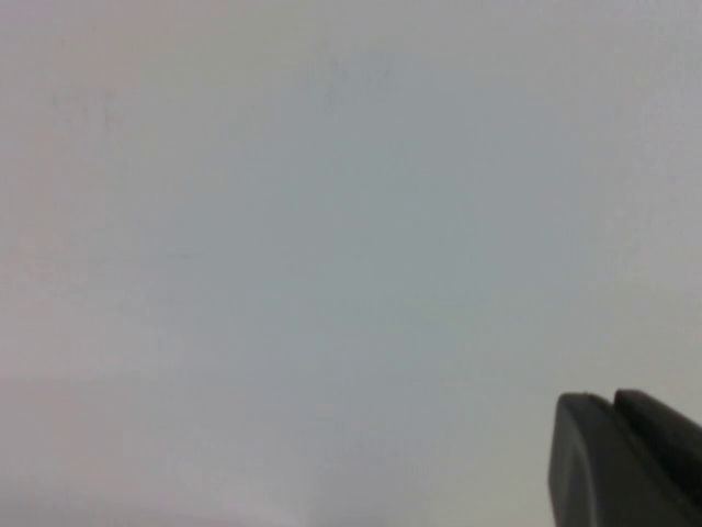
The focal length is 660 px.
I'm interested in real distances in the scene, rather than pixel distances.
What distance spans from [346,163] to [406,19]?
6.7cm

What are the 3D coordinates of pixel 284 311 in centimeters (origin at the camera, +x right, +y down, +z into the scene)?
(-3.1, 1.6, 32.8)

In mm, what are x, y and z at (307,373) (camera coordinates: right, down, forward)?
(-20, 48, 335)

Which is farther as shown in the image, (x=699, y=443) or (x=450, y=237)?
(x=450, y=237)

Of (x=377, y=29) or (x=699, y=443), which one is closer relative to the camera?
(x=699, y=443)

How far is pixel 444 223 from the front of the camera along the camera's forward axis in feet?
1.020

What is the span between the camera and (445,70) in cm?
29.6

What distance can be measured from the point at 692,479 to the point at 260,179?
0.831 feet

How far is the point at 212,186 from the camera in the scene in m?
0.317

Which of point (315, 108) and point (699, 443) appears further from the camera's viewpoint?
point (315, 108)

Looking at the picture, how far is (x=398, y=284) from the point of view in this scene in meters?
0.319

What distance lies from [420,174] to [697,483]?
0.233m

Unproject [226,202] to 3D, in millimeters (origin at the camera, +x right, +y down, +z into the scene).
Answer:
(-58, -36, 318)

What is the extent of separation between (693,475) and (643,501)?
1.5cm

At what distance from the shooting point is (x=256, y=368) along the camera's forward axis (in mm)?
337

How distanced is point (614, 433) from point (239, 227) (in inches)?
9.75

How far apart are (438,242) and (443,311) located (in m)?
0.034

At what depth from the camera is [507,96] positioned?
296 millimetres

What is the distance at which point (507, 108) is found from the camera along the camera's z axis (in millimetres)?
298

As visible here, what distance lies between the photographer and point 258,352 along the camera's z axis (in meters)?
0.335

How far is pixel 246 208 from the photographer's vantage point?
1.042 feet
